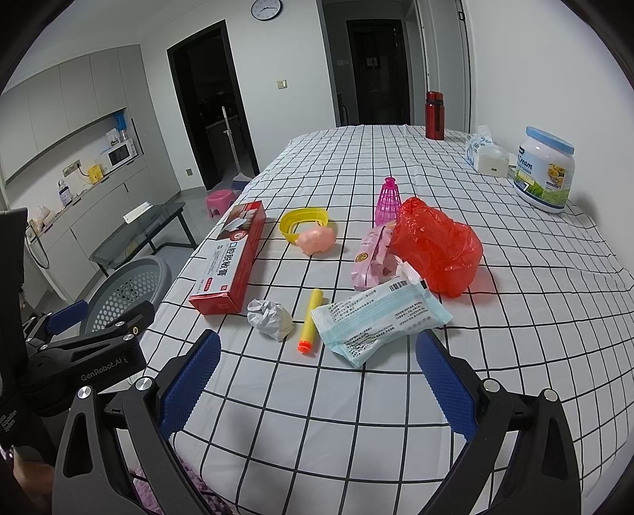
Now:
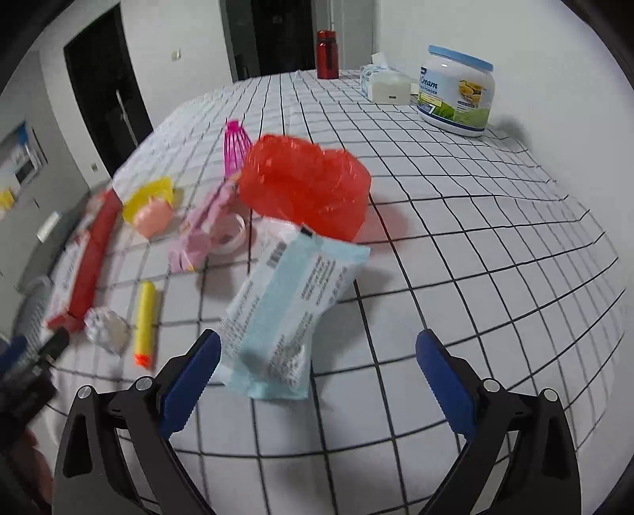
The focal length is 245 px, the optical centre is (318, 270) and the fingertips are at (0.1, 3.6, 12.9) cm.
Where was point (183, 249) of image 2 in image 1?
[368, 272]
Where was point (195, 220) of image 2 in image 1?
[372, 252]
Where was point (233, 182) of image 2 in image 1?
[391, 230]
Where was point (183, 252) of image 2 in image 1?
[368, 275]
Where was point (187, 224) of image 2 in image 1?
[364, 254]
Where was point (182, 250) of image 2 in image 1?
[367, 273]
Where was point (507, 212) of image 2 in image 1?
[574, 281]
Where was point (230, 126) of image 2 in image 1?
[387, 184]
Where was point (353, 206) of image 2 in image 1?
[468, 269]
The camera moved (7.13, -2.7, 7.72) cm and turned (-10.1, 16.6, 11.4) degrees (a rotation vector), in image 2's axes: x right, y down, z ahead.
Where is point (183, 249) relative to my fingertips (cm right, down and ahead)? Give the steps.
Match in image 1: (368, 272)
Lens distortion: too large to triangulate
Depth by eye ≈ 15.4 cm
Right of the camera ≈ -9.6 cm
Down from the camera ≈ -1.5 cm
From the fingertips = (right, down, depth) - fingertips = (-9.6, -1.5, 15.4) - (0.1, 3.6, 12.9) = (-9.7, -5.1, 2.5) cm
If I closed now, would that point be between the fingertips? no
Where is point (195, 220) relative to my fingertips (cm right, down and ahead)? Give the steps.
Match in image 1: (372, 252)
Lens distortion: too large to triangulate
Depth by eye ≈ 17.5 cm
Right of the camera ≈ -9.8 cm
Down from the camera ≈ -4.0 cm
From the fingertips = (right, down, depth) - fingertips = (-9.8, -4.0, 17.5) - (0.1, 3.6, 12.9) = (-9.9, -7.6, 4.6) cm
If I closed now, would that point be between the fingertips? no
